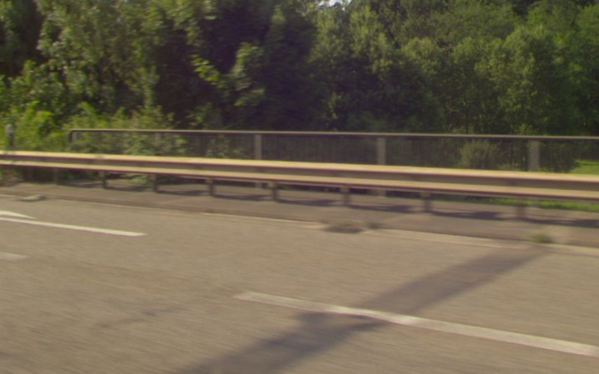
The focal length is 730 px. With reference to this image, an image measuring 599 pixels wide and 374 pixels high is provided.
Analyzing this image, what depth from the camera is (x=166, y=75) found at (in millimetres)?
18713

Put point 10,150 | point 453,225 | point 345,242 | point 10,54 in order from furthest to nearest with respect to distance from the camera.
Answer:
point 10,54, point 10,150, point 453,225, point 345,242

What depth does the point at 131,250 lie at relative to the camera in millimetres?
8349

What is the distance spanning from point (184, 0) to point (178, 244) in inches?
437

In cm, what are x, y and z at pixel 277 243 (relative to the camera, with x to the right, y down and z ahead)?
(-26, 63, 878)

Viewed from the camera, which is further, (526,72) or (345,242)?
(526,72)

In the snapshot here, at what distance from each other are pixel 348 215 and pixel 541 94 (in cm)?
5780

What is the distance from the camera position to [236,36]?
1776cm

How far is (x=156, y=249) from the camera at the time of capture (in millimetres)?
8387

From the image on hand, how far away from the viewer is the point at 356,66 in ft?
130

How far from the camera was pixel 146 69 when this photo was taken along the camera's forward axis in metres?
18.4

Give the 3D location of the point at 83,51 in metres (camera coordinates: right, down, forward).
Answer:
(-5.54, -3.34, 18.75)

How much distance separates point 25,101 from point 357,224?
41.8 feet

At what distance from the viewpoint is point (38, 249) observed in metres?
8.52

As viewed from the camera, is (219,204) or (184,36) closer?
(219,204)

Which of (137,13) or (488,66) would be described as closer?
(137,13)

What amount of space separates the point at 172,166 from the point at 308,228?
12.1ft

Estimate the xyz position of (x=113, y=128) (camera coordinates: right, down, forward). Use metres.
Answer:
(-3.80, -1.16, 15.14)

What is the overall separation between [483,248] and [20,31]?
733 inches

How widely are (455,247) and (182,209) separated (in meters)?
4.89

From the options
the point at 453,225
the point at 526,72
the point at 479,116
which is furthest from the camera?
the point at 479,116

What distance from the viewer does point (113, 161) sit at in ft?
44.2

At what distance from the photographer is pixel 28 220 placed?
1073 cm
